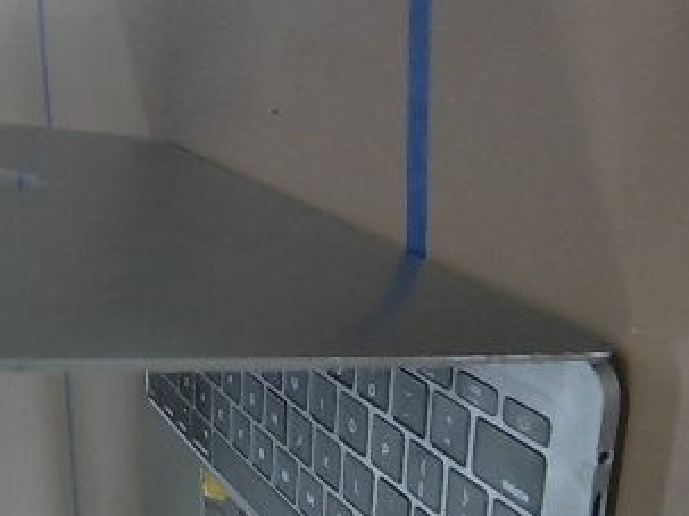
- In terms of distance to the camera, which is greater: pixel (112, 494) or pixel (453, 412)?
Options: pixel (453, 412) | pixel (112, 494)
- pixel (112, 494)
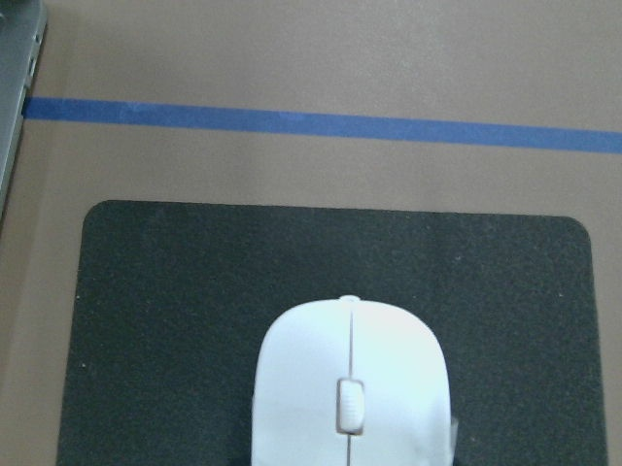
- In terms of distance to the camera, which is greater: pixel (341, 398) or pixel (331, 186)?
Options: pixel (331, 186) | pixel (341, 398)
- pixel (331, 186)
